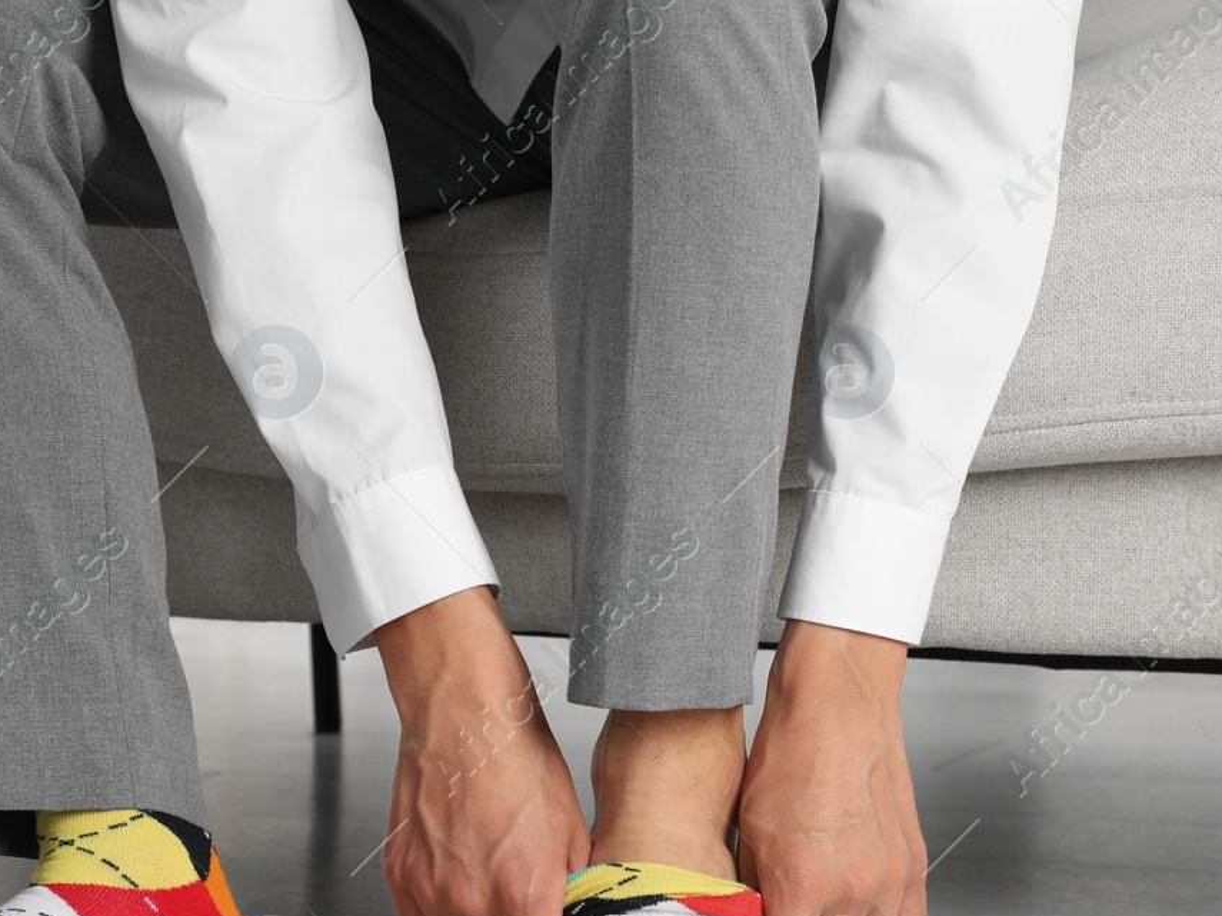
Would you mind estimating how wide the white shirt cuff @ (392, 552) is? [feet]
0.3 feet
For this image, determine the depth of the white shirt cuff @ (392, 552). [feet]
5.0 feet
